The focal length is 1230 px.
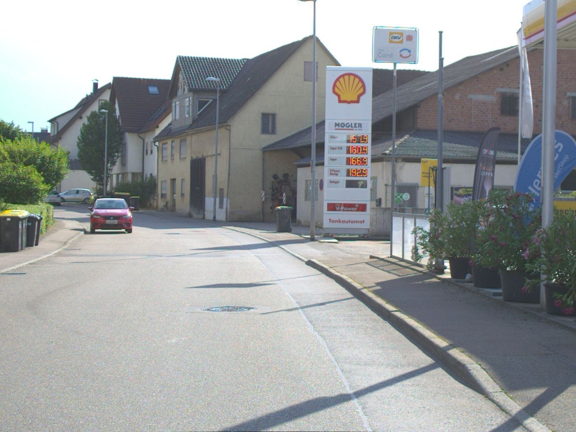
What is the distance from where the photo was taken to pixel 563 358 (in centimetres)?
1084

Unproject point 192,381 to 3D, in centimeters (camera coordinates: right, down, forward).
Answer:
(-80, 139, 1042)

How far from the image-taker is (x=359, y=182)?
44836mm

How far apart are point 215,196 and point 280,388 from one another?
6777 cm

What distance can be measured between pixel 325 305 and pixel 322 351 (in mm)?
5165

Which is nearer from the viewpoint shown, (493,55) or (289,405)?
(289,405)

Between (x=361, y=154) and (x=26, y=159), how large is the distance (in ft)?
49.9

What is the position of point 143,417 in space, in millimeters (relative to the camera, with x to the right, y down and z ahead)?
(-1007, 1394, 8568)

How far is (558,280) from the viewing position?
14569 millimetres

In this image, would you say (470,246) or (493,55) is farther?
(493,55)

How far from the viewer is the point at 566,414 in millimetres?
8520

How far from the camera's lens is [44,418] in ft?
28.0

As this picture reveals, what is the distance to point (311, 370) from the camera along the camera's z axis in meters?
11.0

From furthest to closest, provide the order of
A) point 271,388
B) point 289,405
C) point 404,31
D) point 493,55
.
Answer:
point 493,55 → point 404,31 → point 271,388 → point 289,405

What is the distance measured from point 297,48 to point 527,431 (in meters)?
68.9

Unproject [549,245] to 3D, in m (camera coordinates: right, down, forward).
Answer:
(2.97, 0.33, 14.02)

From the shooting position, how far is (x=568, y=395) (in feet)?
30.5

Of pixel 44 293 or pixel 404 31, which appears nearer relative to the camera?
pixel 44 293

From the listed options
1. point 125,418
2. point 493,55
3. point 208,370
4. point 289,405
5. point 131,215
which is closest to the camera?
point 125,418

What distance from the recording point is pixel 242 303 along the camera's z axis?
17638 mm

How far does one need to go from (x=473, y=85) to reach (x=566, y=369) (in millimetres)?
52477

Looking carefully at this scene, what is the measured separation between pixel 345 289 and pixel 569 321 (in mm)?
7078

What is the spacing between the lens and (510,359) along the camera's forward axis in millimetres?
10862
